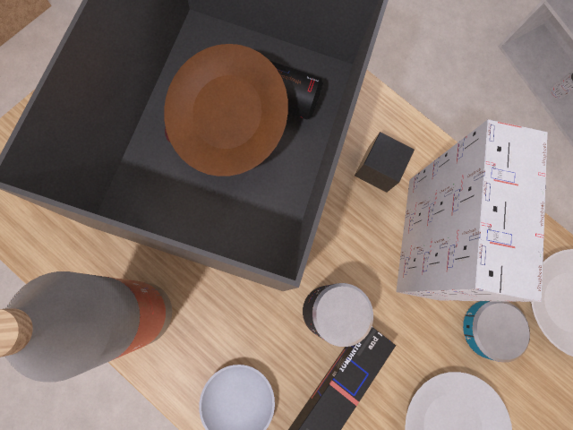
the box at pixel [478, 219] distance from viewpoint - 15.2 inches
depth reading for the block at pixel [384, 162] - 21.9 inches
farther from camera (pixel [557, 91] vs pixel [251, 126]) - pixel [557, 91]
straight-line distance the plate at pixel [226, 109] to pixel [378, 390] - 17.7 inches
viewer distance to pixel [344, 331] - 17.7 inches
